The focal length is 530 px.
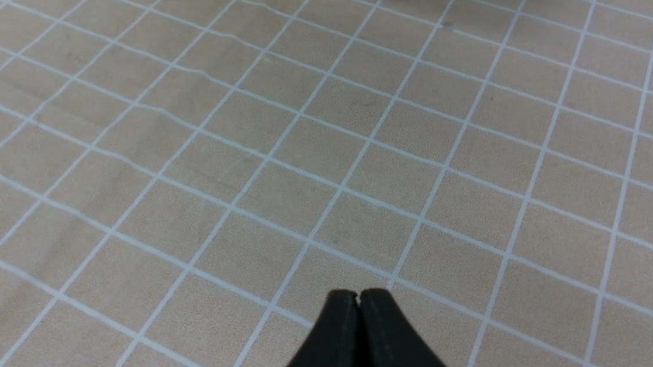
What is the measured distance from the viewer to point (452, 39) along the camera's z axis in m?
0.37

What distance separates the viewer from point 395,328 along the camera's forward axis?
0.310ft

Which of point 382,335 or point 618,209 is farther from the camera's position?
point 618,209

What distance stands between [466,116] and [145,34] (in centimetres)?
22.4

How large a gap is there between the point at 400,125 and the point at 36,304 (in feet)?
0.71

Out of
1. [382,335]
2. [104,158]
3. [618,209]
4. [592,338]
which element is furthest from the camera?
[104,158]

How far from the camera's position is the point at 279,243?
0.28 meters

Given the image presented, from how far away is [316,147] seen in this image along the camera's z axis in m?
0.31

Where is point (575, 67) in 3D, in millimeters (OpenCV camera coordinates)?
(167, -78, 354)

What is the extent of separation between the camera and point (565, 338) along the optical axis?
0.812ft

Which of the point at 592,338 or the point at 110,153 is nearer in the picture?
the point at 592,338

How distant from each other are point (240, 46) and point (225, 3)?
4.8cm

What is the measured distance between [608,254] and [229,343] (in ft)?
0.65

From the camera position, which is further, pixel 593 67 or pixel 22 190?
pixel 593 67

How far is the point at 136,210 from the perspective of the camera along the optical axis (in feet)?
0.95

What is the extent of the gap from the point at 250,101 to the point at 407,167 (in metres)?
0.11

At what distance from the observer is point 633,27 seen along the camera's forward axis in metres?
0.38

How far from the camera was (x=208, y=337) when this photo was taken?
24.9 centimetres

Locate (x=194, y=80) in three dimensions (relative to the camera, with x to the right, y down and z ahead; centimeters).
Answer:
(-8.5, -6.6, 34.6)

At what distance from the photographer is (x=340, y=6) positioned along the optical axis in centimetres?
39.0

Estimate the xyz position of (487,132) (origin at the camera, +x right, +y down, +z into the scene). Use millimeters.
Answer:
(98, -31, 320)

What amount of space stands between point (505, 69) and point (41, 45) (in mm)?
312

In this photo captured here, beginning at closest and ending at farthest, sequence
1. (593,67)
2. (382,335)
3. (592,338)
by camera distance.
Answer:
(382,335), (592,338), (593,67)
